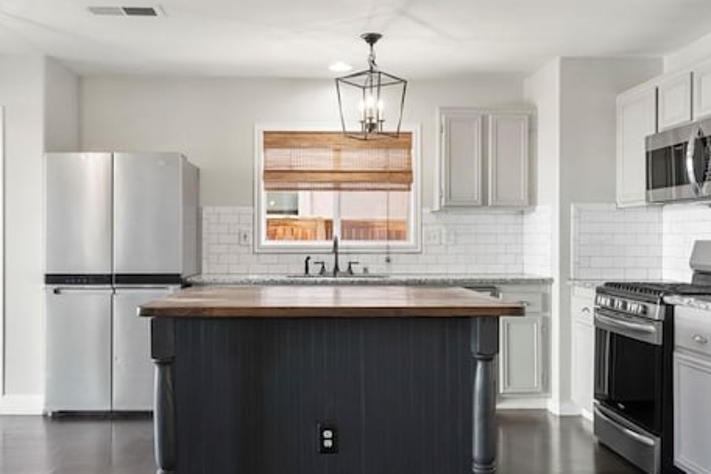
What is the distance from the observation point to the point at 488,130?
5.95 metres

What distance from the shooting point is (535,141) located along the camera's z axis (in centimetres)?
600

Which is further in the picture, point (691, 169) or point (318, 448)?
point (691, 169)

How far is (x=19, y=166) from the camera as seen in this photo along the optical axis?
544 centimetres

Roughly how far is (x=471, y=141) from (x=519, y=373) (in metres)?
1.79

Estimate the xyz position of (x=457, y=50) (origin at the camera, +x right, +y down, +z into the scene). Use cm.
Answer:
(71, -129, 536)

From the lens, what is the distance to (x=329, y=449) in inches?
126

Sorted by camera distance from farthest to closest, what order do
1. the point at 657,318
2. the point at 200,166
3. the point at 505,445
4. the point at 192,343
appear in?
the point at 200,166
the point at 505,445
the point at 657,318
the point at 192,343

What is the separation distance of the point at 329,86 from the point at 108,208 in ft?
6.79

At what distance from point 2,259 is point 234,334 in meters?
3.04

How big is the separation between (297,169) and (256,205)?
1.46ft

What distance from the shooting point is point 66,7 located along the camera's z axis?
14.1ft

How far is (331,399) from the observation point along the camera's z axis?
3214 millimetres

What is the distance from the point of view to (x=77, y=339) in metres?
5.33

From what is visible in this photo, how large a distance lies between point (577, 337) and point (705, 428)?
1.66 m

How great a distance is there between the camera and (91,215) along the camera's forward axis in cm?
535

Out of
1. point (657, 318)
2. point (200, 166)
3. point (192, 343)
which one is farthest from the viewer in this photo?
point (200, 166)

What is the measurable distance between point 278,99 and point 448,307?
12.3 feet

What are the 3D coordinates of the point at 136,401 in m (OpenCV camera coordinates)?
(-1.55, 1.16, 5.33)

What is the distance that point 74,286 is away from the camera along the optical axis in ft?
17.5

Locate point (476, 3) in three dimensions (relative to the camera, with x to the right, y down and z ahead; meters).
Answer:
(0.67, -1.30, 4.32)

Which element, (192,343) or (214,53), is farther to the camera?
(214,53)

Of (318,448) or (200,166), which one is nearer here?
(318,448)
